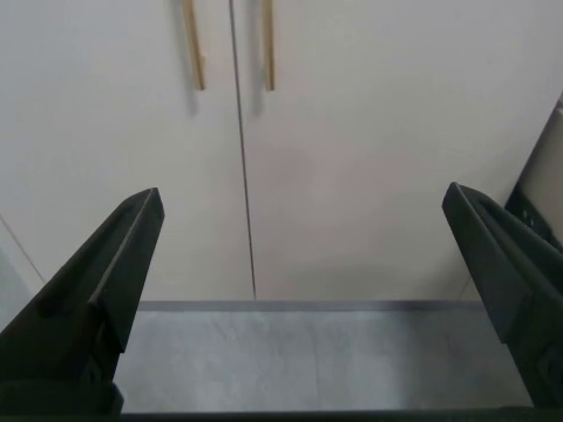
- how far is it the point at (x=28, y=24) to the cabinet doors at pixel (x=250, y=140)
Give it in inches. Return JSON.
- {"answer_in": 10.2}
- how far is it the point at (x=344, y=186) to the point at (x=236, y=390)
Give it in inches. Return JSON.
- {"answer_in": 16.6}
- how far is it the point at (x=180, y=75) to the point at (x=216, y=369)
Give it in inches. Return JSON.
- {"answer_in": 20.5}
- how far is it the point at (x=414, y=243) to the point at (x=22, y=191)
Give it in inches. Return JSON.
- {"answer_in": 22.4}
